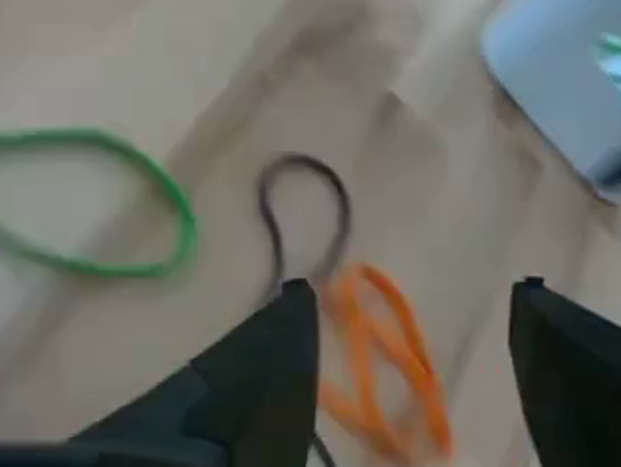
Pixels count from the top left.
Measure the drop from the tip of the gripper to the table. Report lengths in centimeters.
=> About 10.2 cm.
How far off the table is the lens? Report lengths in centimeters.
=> About 18.4 cm.
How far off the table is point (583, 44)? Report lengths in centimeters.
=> About 4.9 cm.
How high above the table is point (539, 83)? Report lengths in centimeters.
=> About 1.9 cm.
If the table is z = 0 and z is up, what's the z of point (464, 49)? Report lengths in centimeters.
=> About 0.0 cm.
